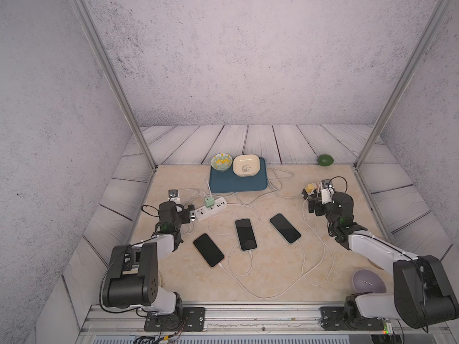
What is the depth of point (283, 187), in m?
1.130
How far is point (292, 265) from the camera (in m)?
0.865
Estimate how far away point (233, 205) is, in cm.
106.0
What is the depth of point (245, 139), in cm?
115.0
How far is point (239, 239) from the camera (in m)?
0.928
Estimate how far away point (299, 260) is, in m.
0.880
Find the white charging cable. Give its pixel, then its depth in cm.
(302, 266), 86.0 cm
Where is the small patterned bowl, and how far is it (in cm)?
(221, 162), 121.0 cm
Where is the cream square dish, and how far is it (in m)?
(246, 165), 1.194 m
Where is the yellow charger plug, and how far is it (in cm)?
(310, 187), 104.7 cm
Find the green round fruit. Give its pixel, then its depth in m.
(324, 160), 1.203 m
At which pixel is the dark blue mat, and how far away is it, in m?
(226, 181), 1.143 m
